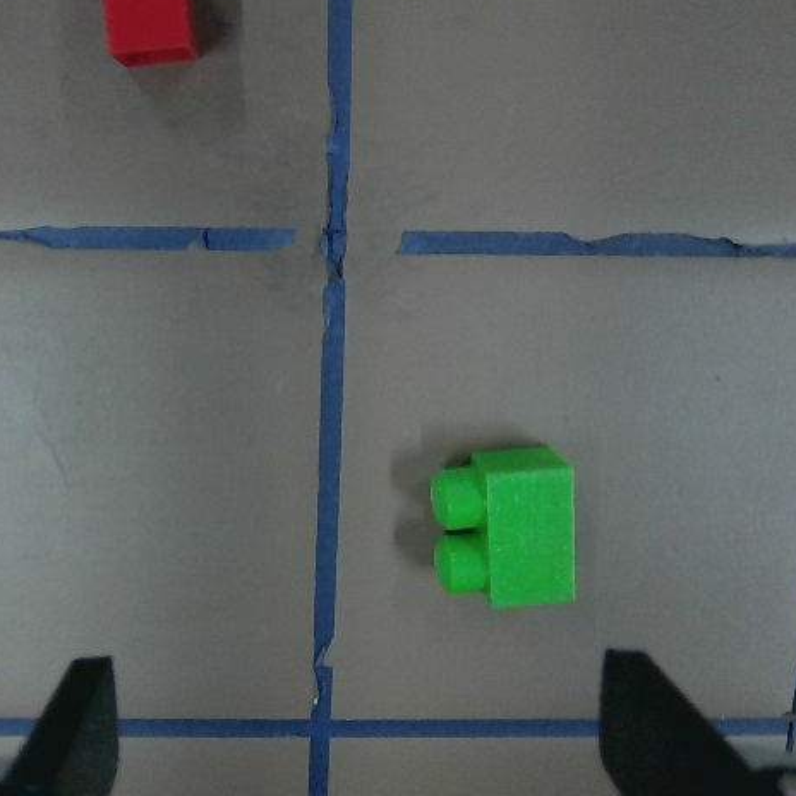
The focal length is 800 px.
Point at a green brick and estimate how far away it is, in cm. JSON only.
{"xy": [524, 525], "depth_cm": 34.1}
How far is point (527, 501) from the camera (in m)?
0.339
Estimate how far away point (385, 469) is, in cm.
37.1
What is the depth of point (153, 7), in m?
0.297
